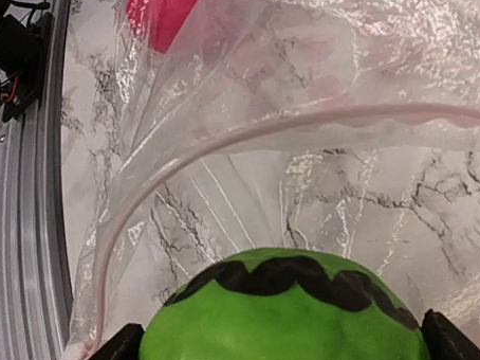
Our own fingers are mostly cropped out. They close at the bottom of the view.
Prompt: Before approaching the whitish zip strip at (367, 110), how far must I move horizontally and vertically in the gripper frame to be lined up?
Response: right by 0.048 meters, up by 0.030 meters

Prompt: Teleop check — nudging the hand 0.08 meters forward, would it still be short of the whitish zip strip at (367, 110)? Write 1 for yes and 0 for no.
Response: 1

